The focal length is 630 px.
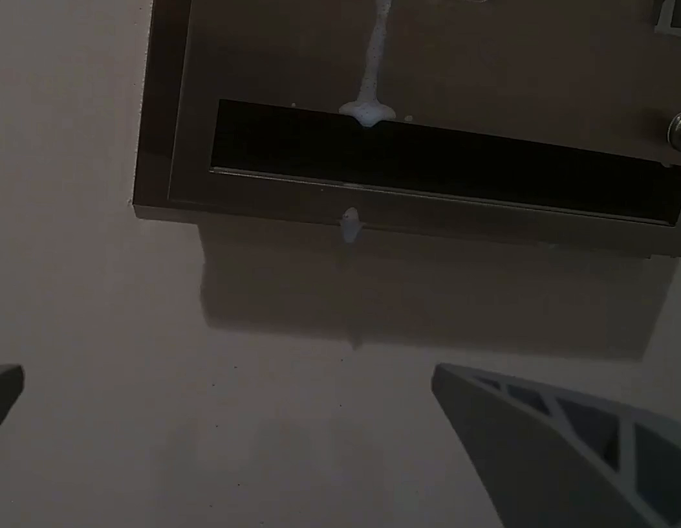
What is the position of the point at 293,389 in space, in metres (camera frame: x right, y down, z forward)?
(-0.027, 0.081, 0.410)

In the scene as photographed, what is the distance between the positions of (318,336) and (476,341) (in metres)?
0.11

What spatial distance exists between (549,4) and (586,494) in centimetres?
27.9

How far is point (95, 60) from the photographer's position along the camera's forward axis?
0.987ft

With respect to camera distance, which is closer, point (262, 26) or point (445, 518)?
point (262, 26)

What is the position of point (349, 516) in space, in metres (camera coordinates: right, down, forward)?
(0.010, 0.181, 0.462)

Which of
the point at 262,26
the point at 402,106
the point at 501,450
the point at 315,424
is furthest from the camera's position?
the point at 315,424

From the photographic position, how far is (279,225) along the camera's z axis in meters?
0.36

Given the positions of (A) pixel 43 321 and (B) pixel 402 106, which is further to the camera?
(A) pixel 43 321

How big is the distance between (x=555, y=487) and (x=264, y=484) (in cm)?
37.6

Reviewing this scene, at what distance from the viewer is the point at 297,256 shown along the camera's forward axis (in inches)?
14.76

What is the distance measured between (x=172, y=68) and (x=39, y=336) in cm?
18.5

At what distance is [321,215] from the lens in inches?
12.64

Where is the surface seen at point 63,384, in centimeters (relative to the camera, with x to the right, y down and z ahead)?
(-16.8, 7.8, 37.1)

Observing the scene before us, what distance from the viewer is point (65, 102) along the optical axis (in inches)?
12.05

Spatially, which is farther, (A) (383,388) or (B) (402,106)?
(A) (383,388)

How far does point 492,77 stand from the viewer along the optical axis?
12.24 inches

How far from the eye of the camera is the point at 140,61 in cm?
30.6

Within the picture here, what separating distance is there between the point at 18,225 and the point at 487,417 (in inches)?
11.98

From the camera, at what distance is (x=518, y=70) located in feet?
1.03

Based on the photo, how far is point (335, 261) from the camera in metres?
0.38

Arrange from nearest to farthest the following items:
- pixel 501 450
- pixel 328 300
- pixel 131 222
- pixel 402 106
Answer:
pixel 501 450 → pixel 402 106 → pixel 131 222 → pixel 328 300

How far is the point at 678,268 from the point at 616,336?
0.06 metres
